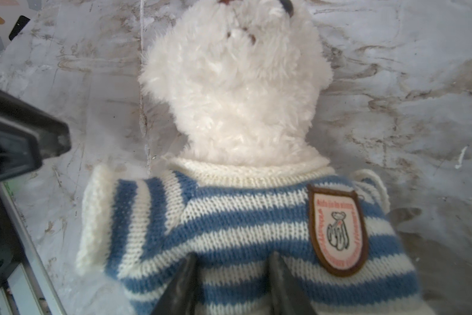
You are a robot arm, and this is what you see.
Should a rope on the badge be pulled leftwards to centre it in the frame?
yes

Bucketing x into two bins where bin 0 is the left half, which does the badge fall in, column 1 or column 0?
column 1

